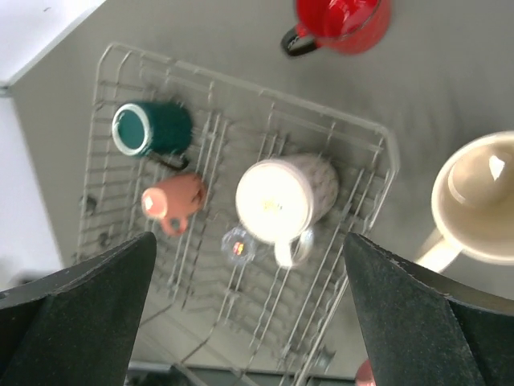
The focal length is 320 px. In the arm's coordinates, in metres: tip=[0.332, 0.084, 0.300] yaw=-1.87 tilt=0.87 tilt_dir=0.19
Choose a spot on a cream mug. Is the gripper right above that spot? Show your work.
Cream mug: at (478, 197)
Going straight down, the gripper lands at: (361, 186)
Gap right in the image ≈ 0.124 m
Gap up in the image ≈ -0.005 m
Image right, in the arm's axes = (cos(yaw), sin(yaw)) = (cos(-1.87), sin(-1.87)) = (-0.295, -0.956)
Image up, in the arm's axes = (-sin(yaw), cos(yaw)) = (0.956, -0.295)
Move = gap right × image right + gap up × image up = 0.124 × (-0.295, -0.956) + (-0.005) × (0.956, -0.295) = (-0.041, -0.117) m
New position = tip + move = (0.332, 0.084) + (-0.041, -0.117) = (0.291, -0.033) m
Distance to move = √((-0.041)² + (-0.117)²) = 0.124 m
Lined up (within 0.02 m)? 0.124 ≥ 0.02, so no
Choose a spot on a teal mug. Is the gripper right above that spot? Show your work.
Teal mug: at (152, 129)
Going straight down, the gripper lands at: (361, 186)
Gap right in the image ≈ -0.273 m
Gap up in the image ≈ 0.073 m
Image right, in the arm's axes = (cos(yaw), sin(yaw)) = (cos(-1.87), sin(-1.87)) = (-0.295, -0.956)
Image up, in the arm's axes = (-sin(yaw), cos(yaw)) = (0.956, -0.295)
Move = gap right × image right + gap up × image up = -0.273 × (-0.295, -0.956) + 0.073 × (0.956, -0.295) = (0.150, 0.239) m
New position = tip + move = (0.332, 0.084) + (0.150, 0.239) = (0.482, 0.323) m
Distance to move = √(0.150² + 0.239²) = 0.282 m
Lined up (within 0.02 m)? 0.282 ≥ 0.02, so no
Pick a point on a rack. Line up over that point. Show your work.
Rack: at (385, 173)
Going straight down, the gripper lands at: (361, 186)
Gap right in the image ≈ 0.027 m
Gap up in the image ≈ 0.018 m
Image right, in the arm's axes = (cos(yaw), sin(yaw)) = (cos(-1.87), sin(-1.87)) = (-0.295, -0.956)
Image up, in the arm's axes = (-sin(yaw), cos(yaw)) = (0.956, -0.295)
Move = gap right × image right + gap up × image up = 0.027 × (-0.295, -0.956) + 0.018 × (0.956, -0.295) = (0.009, -0.031) m
New position = tip + move = (0.332, 0.084) + (0.009, -0.031) = (0.341, 0.053) m
Distance to move = √(0.009² + (-0.031)²) = 0.032 m
Lined up already (within 0.02 m)? 0.032 ≥ 0.02, so no
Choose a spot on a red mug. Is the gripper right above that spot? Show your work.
Red mug: at (345, 20)
Going straight down, the gripper lands at: (361, 186)
Gap right in the image ≈ -0.026 m
Gap up in the image ≈ 0.200 m
Image right, in the arm's axes = (cos(yaw), sin(yaw)) = (cos(-1.87), sin(-1.87)) = (-0.295, -0.956)
Image up, in the arm's axes = (-sin(yaw), cos(yaw)) = (0.956, -0.295)
Move = gap right × image right + gap up × image up = -0.026 × (-0.295, -0.956) + 0.200 × (0.956, -0.295) = (0.199, -0.034) m
New position = tip + move = (0.332, 0.084) + (0.199, -0.034) = (0.531, 0.050) m
Distance to move = √(0.199² + (-0.034)²) = 0.202 m
Lined up (within 0.02 m)? 0.202 ≥ 0.02, so no
